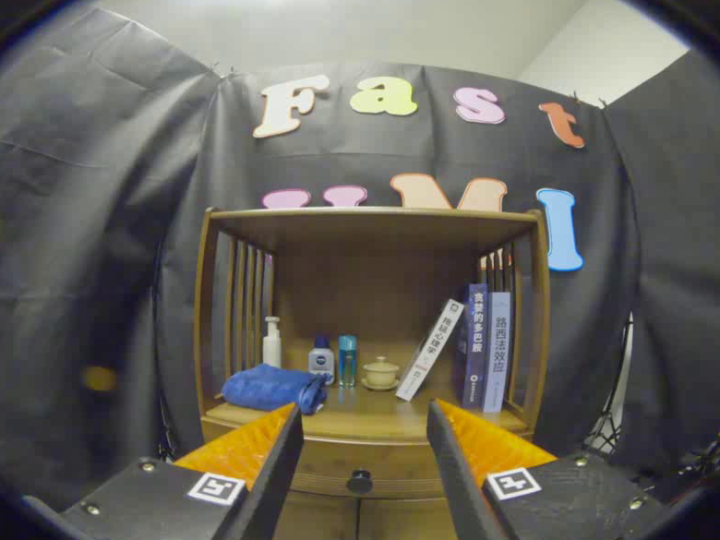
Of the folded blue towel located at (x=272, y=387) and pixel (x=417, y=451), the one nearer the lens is pixel (x=417, y=451).
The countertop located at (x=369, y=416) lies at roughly 46.3 cm from the camera.
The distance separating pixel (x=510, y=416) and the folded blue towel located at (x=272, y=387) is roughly 41.4 cm.
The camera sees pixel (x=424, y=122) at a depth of 88.6 cm.
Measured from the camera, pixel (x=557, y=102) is 90.6 cm away.
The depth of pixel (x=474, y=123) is 88.2 cm.
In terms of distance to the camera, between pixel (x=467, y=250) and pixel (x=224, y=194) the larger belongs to pixel (x=224, y=194).
